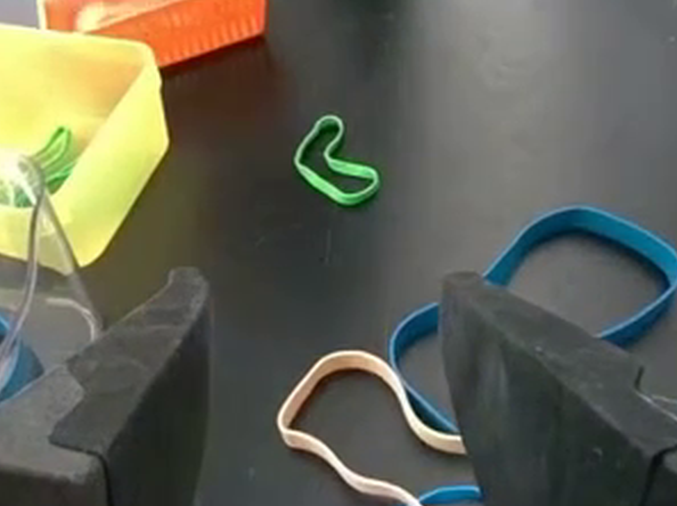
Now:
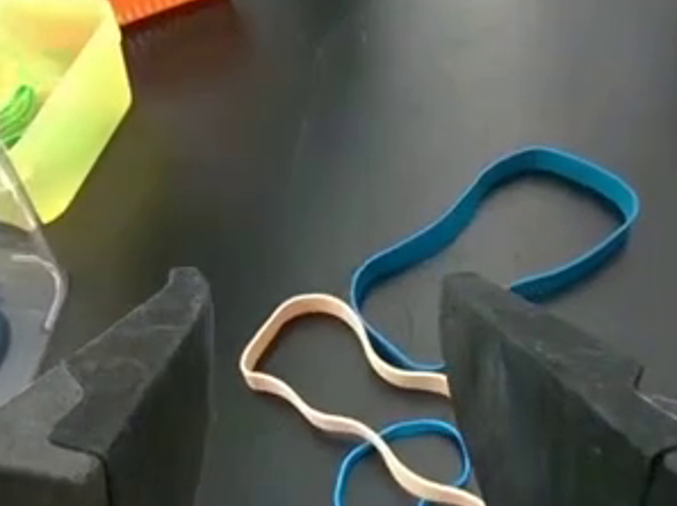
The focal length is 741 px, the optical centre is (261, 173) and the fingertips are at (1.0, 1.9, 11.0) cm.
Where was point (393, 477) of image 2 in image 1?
out of view
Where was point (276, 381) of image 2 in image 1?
[314, 440]
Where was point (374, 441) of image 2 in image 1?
out of view
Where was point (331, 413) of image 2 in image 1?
[370, 477]
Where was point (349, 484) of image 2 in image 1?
out of view
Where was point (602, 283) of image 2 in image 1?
[648, 345]
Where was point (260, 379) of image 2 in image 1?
[297, 437]
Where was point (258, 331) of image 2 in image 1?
[295, 388]
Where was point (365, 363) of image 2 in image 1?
[404, 424]
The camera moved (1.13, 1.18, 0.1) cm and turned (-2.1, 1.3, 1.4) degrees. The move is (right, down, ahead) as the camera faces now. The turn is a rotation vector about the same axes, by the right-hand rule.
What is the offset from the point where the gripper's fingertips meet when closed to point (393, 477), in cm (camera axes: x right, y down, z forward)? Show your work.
In image 1: out of view, so can't triangulate
Depth by eye: about 28.7 cm
Right of the camera = (x - centre x) * depth / focal length = (393 - 261) * 28.7 / 741 = 5.1 cm
Down from the camera = (y - centre y) * depth / focal length = (477 - 173) * 28.7 / 741 = 11.8 cm
From the fingertips = (right, down, depth) - fingertips = (5.1, 11.8, 28.7) - (1.0, 1.9, 11.0) = (4.1, 9.9, 17.7) cm
Would the fingertips close on that exact spot? no
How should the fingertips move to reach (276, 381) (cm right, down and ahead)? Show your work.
In image 1: (314, 440)
Lens distortion: small
With the camera's turn undone = (314, 440) rotated by (2.1, -1.3, -1.4) degrees = (303, 408)
Shift in x = 303 - 276 = 27 px
Pixels from centre = 303 - 261 = 42 px
Depth = (focal length * move right - pixels from centre * move ahead) / shift = (741 * 1.13 - 42 * 0.1) / 27 = (837.33 - 4.2) / 27 = 833.13 / 27 = 30.9 cm
Right of the camera = (x - centre x) * depth / focal length = (276 - 261) * 30.9 / 741 = 0.6 cm
Down from the camera = (y - centre y) * depth / focal length = (381 - 173) * 30.9 / 741 = 8.7 cm
From the fingertips = (right, down, depth) - fingertips = (0.6, 8.7, 30.9) - (1.0, 1.9, 11.0) = (-0.4, 6.8, 19.9) cm
Would the fingertips close on that exact spot? no
